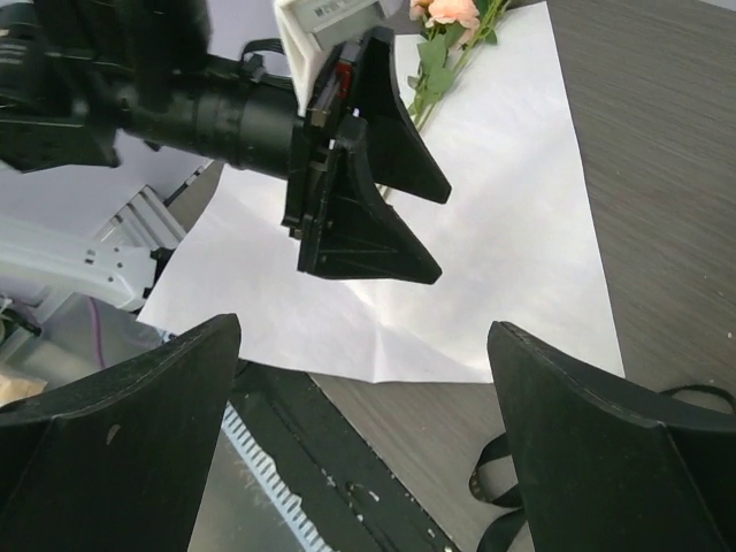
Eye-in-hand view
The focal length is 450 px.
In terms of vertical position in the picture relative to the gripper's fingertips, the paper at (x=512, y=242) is further up.
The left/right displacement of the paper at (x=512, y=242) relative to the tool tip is 173 millimetres to the right.
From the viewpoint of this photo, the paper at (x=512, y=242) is 542 millimetres away.
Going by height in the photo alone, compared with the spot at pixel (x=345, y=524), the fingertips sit higher.
